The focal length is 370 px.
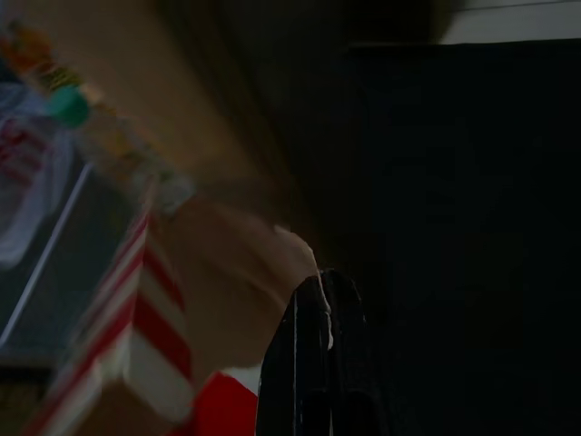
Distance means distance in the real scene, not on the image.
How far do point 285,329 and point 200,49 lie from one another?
3.14 inches

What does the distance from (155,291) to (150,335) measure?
0.02m

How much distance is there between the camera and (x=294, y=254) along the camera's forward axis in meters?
0.14

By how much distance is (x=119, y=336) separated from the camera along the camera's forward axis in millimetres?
89

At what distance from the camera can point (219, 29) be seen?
10.2 centimetres

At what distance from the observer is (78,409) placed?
0.09 meters

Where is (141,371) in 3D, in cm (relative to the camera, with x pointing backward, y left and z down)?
(-8.3, 3.5, 3.6)

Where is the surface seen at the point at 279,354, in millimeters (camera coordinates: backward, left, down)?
(-79, 3, 31)

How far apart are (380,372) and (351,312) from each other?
0.02 metres

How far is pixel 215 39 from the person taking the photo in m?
0.10

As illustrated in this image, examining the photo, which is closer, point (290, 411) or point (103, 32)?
point (290, 411)

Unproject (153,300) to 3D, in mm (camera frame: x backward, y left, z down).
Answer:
(-108, 41, 26)

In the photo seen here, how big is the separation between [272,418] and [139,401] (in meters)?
0.03

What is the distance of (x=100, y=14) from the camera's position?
3.85 inches

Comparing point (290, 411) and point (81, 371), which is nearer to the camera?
point (290, 411)

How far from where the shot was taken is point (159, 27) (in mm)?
96

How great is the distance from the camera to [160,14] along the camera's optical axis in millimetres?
94

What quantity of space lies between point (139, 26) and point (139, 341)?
8.1cm

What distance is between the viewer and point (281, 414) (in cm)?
6.6
